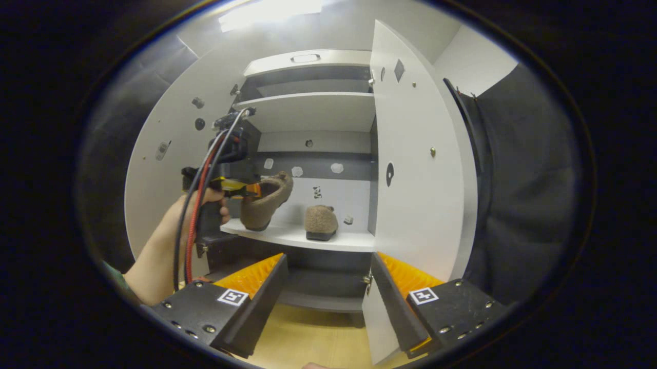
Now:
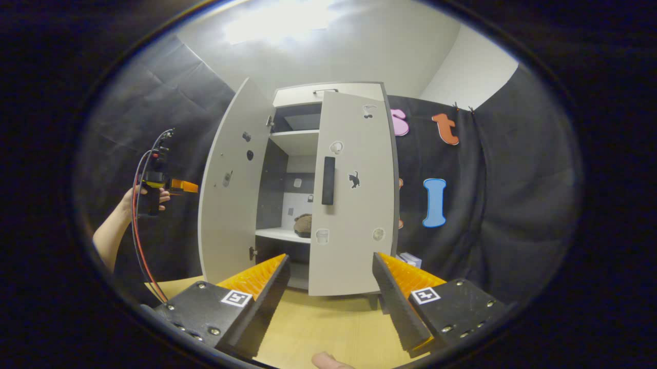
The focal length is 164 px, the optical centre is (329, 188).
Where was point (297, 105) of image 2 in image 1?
[270, 72]
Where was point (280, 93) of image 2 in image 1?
[253, 63]
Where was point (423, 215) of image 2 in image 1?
hidden
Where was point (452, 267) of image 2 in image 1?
hidden
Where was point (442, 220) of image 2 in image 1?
hidden
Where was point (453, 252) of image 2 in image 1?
hidden
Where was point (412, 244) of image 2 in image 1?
hidden
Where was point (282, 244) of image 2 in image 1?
[249, 239]
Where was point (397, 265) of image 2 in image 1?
on the gripper
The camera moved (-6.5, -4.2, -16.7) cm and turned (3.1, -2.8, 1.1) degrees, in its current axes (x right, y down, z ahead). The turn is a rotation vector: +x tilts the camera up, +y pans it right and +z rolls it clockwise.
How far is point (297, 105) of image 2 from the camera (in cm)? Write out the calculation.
Match in image 1: (270, 72)
Lens distortion: too large to triangulate
Depth by eye ≈ 63.6 cm
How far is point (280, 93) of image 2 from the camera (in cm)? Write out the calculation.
Match in image 1: (253, 63)
Lens distortion: too large to triangulate
Depth by eye ≈ 65.4 cm
